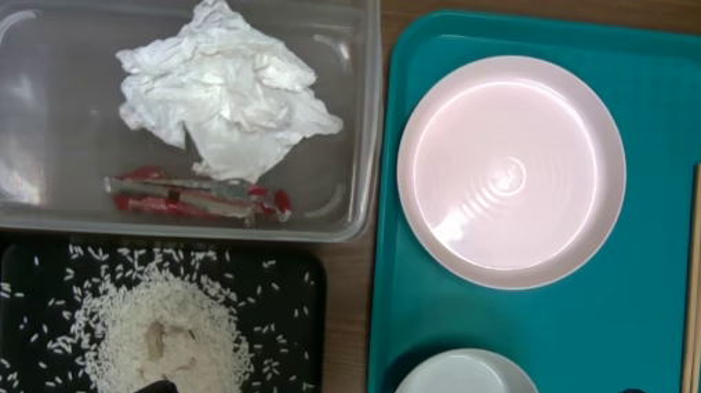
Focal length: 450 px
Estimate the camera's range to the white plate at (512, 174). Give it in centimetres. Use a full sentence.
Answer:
In this image, the depth of the white plate at (512, 174) is roughly 37.7cm.
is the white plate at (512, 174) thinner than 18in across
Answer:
Yes
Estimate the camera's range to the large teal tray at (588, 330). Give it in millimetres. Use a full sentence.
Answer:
In this image, the depth of the large teal tray at (588, 330) is roughly 388mm.
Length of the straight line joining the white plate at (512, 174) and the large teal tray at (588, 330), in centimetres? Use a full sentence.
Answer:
The white plate at (512, 174) and the large teal tray at (588, 330) sit about 15.0cm from each other.
